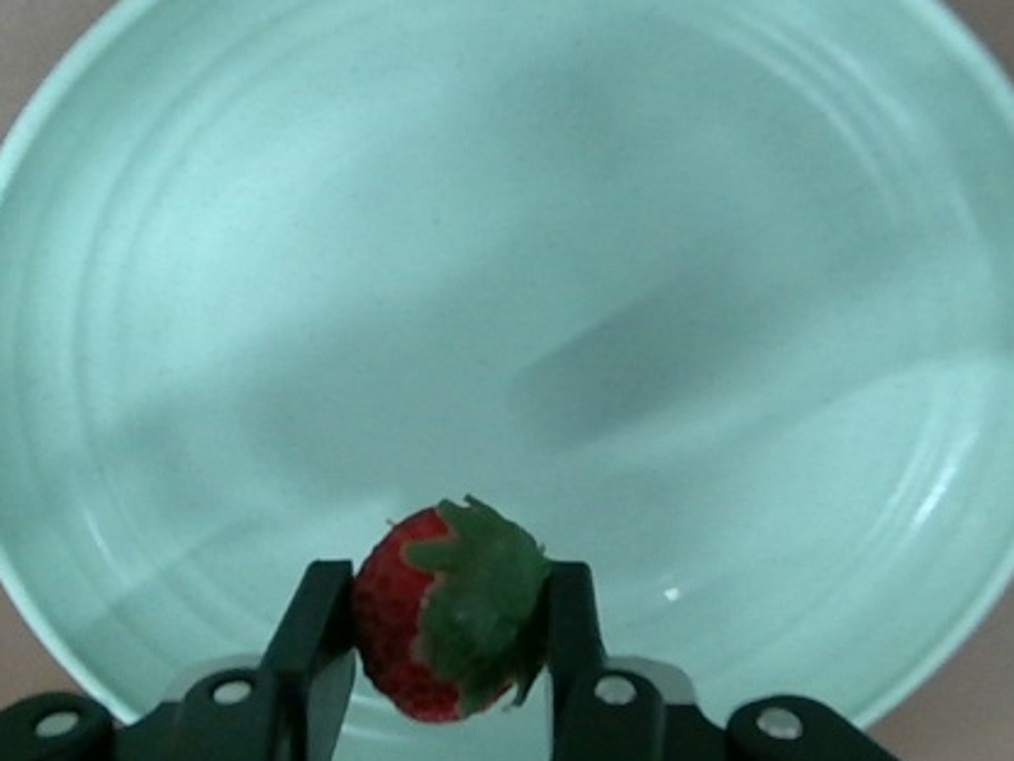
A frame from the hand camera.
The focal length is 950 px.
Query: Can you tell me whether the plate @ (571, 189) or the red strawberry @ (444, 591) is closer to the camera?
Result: the red strawberry
